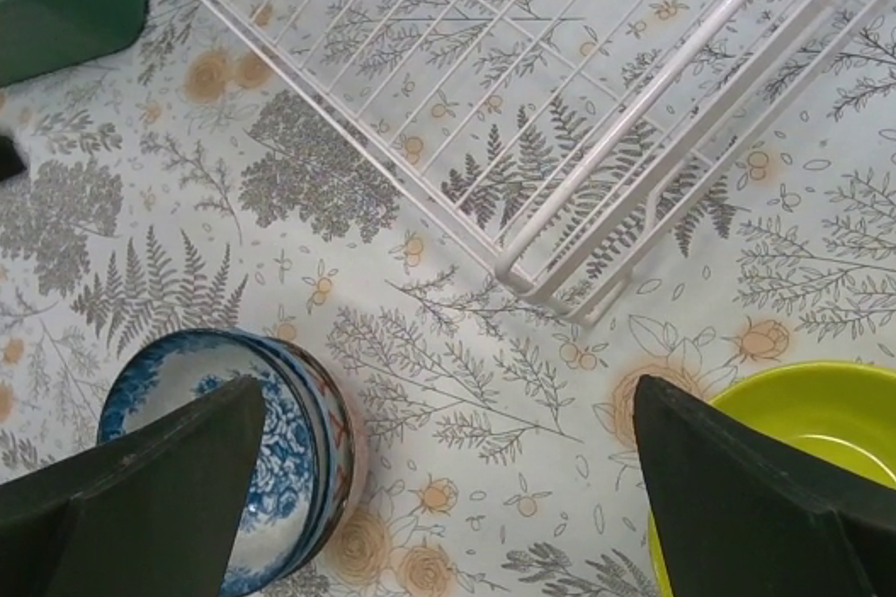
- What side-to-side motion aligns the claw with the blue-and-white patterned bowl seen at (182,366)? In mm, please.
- left 128mm
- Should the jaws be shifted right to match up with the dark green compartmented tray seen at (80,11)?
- nope
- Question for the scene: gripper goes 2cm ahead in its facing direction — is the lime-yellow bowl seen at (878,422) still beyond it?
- yep
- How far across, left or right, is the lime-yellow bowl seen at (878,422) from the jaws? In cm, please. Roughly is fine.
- right 15cm
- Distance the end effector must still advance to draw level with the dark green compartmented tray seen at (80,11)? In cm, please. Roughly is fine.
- approximately 36cm
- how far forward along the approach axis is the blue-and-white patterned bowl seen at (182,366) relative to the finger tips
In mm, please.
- approximately 101mm
